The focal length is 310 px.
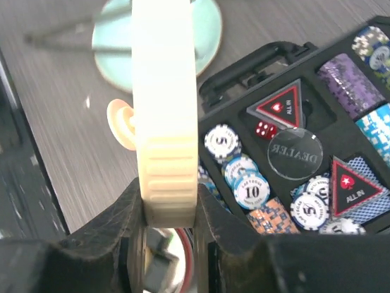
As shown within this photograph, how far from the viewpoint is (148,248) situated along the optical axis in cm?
33.9

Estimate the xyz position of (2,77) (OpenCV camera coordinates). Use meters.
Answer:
(-0.323, -0.116, 0.493)

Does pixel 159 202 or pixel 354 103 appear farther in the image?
pixel 354 103

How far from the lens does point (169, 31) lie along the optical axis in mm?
100

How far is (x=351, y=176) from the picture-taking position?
330mm

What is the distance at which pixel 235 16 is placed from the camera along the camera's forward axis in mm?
460

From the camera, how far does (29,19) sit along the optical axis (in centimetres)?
51.9

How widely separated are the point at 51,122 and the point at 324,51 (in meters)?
0.39

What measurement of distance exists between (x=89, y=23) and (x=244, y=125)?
32.2 centimetres

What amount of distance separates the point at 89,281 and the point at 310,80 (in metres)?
0.37

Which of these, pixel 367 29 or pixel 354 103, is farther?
pixel 367 29

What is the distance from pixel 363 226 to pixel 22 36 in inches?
22.74

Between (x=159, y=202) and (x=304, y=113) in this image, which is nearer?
(x=159, y=202)

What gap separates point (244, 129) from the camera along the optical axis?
362 millimetres

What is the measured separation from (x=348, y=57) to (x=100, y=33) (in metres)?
0.34

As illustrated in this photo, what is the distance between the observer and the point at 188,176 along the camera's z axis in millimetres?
107

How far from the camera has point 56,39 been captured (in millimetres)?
500

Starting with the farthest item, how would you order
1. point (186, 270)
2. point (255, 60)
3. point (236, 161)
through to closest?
point (255, 60)
point (236, 161)
point (186, 270)

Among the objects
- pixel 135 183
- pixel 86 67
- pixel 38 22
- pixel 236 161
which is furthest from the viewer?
pixel 38 22

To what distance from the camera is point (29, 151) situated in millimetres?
451

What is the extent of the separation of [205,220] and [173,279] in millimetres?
269

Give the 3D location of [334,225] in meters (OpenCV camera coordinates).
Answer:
(0.146, 0.083, 0.326)

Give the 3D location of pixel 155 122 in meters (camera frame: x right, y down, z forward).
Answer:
(-0.013, -0.008, 0.098)
